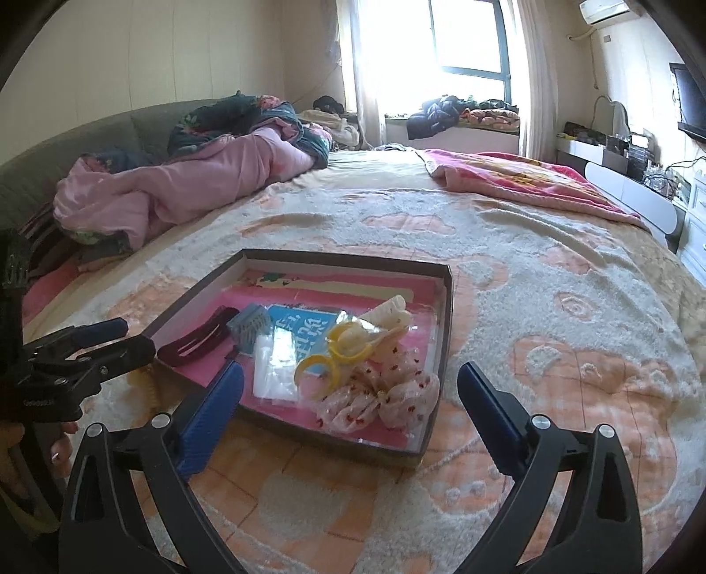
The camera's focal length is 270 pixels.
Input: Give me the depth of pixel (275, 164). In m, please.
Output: I'd say 0.866 m.
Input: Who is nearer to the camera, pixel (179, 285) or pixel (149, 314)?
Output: That's pixel (149, 314).
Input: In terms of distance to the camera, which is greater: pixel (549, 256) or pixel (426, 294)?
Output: The more distant is pixel (549, 256).
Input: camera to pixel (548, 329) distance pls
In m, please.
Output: Around 0.240 m.
